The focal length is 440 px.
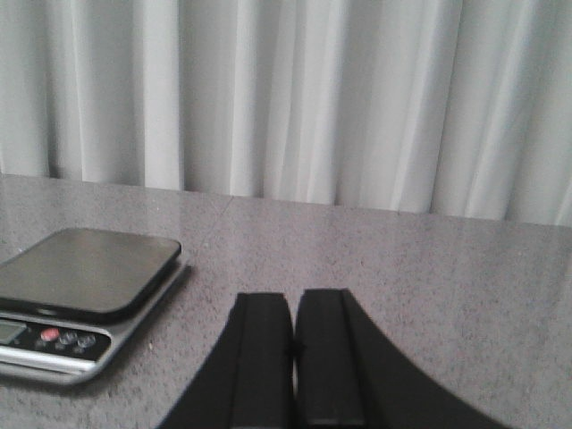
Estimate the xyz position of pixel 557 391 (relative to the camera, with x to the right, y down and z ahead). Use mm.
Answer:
(214, 147, 346)

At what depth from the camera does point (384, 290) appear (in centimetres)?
47.7

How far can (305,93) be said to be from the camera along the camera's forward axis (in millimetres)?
703

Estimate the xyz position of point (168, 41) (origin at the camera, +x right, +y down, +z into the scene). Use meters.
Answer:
(-0.175, -0.248, 0.675)

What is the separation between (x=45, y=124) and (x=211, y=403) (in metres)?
0.81

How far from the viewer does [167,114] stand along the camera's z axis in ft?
2.34

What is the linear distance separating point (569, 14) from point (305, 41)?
1.243 feet

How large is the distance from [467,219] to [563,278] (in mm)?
197

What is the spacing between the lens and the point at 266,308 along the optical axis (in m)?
0.10

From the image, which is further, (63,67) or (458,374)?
(63,67)

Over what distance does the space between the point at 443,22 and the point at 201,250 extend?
0.47 meters

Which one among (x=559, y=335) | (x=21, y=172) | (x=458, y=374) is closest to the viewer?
(x=458, y=374)

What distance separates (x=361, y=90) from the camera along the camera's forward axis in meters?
0.69

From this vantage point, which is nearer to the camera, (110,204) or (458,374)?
(458,374)

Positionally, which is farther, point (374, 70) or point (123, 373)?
point (374, 70)

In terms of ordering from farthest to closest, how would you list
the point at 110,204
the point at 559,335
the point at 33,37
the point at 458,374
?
1. the point at 33,37
2. the point at 110,204
3. the point at 559,335
4. the point at 458,374

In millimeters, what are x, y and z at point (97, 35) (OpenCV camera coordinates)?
(-289, -263, 691)

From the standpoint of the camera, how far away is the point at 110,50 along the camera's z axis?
70.9cm

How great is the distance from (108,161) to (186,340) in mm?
486

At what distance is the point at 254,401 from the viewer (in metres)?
0.07

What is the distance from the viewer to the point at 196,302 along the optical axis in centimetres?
42.6

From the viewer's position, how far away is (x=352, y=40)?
661 millimetres

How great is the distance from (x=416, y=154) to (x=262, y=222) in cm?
27.2
